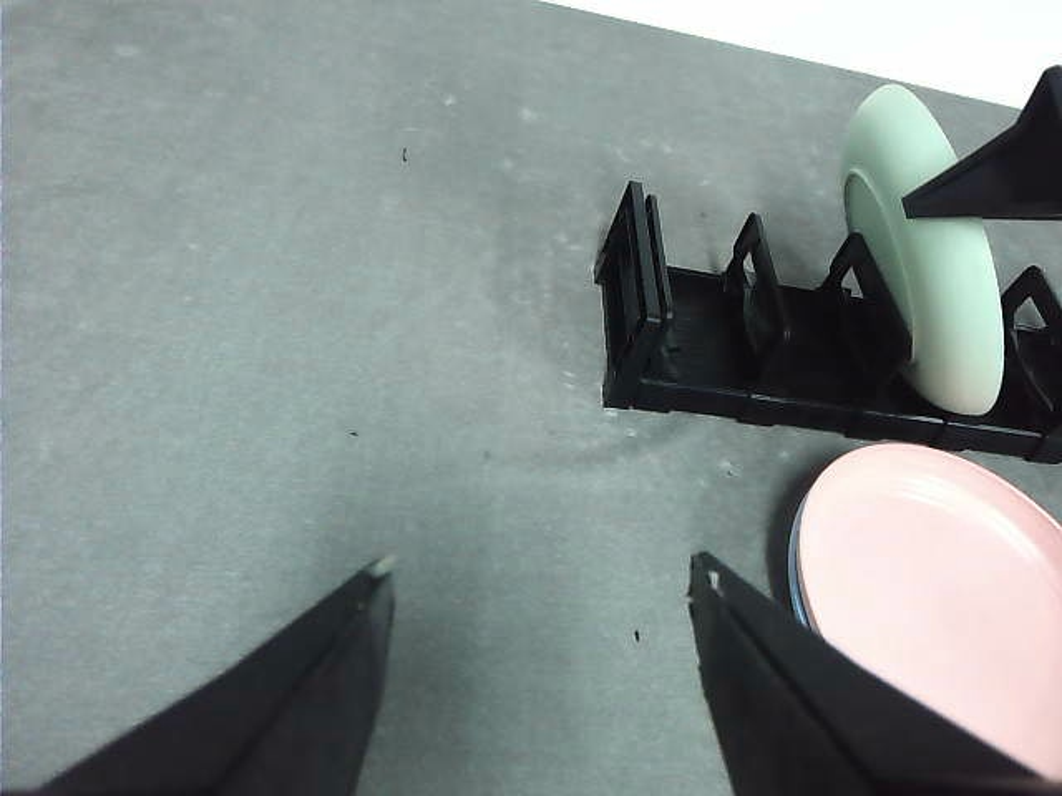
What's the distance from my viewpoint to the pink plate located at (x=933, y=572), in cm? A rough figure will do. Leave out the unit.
43
